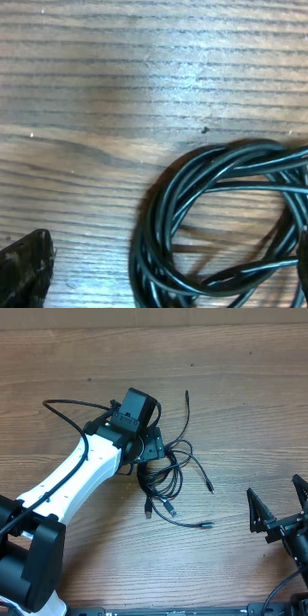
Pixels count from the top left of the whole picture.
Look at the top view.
the coil at pixel column 235, row 214 approach depth from the fingertips:
2.6 inches
the coil at pixel column 235, row 214 offset from gripper (L/R):
Right 1.3 inches
